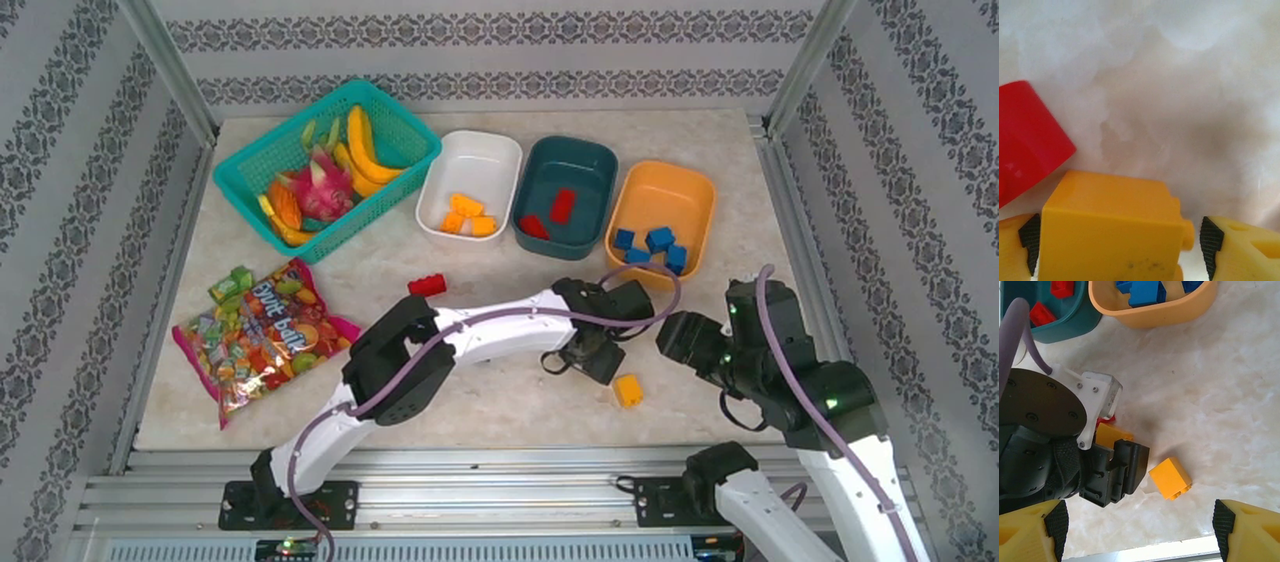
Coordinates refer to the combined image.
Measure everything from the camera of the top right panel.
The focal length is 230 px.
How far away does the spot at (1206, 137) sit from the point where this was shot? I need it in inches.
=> 3.5 in
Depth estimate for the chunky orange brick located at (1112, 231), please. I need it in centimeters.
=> 6.0 cm
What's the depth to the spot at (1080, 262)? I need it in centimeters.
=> 6.1 cm
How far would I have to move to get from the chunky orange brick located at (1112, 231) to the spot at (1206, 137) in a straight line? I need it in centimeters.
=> 5.1 cm
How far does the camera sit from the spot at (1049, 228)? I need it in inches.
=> 2.3 in
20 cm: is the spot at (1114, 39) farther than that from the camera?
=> no
